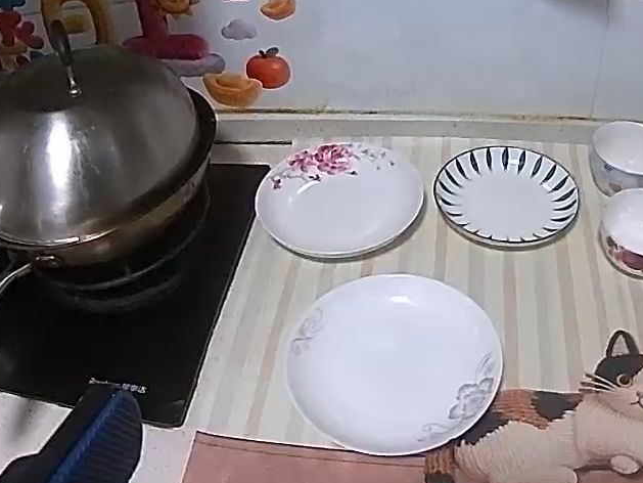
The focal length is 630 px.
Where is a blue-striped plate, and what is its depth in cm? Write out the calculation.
Pixel: (507, 196)
Opposite edges: (431, 191), (580, 202)
Size in the image = sqrt((580 - 431)^2 + (202 - 191)^2) = 149 px
Actual size: about 18.5 cm
Depth = focal length * actual size / size in the image = 630 * 18.5 / 149 = 78.2 cm
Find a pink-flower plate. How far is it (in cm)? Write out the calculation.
Pixel: (340, 200)
Opposite edges: (255, 206), (426, 196)
Size in the image = sqrt((426 - 255)^2 + (206 - 196)^2) = 171 px
Actual size: about 21.0 cm
Depth = focal length * actual size / size in the image = 630 * 21.0 / 171 = 77.4 cm
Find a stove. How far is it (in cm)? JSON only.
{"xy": [37, 327], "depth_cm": 62.5}
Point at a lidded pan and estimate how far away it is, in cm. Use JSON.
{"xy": [88, 164], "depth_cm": 54.0}
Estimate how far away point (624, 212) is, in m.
0.685
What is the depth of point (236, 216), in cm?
76.2
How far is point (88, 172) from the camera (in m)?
0.541
